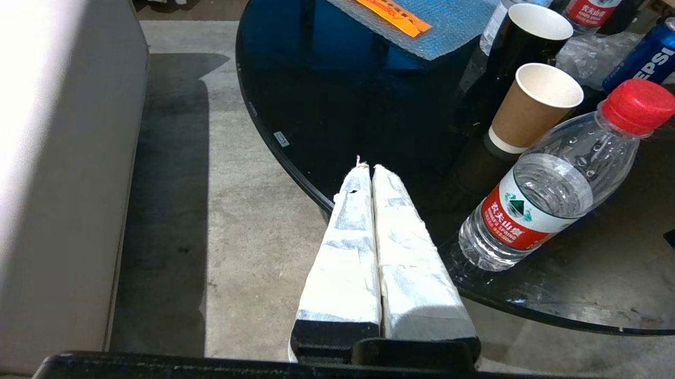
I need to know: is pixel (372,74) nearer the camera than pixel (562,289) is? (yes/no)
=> No
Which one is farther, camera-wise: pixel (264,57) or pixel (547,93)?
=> Pixel (264,57)
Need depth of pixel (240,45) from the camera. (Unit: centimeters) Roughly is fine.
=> About 53cm
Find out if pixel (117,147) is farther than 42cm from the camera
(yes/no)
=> Yes
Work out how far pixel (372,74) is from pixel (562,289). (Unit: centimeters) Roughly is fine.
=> About 38cm
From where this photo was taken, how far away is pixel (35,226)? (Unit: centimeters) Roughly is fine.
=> About 39cm
